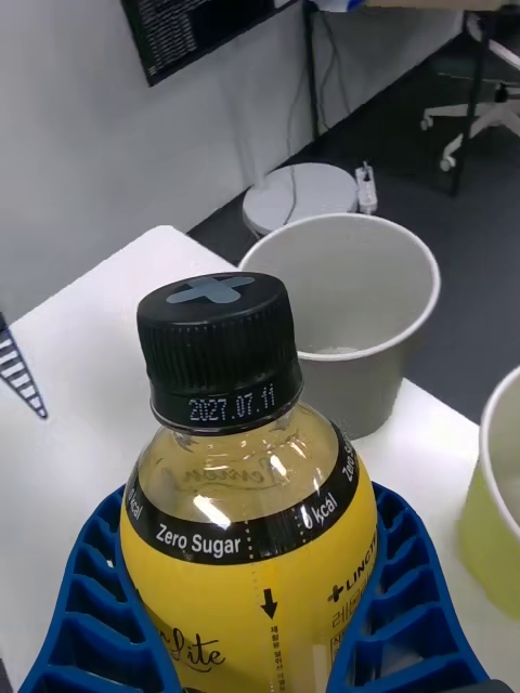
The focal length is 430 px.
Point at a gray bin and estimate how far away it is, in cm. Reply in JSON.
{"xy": [353, 309], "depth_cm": 59.5}
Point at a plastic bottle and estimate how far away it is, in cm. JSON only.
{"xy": [244, 509], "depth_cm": 10.0}
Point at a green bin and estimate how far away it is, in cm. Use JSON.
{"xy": [492, 487], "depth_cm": 28.7}
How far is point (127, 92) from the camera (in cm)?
154.2
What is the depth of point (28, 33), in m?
1.263
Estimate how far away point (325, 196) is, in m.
2.007
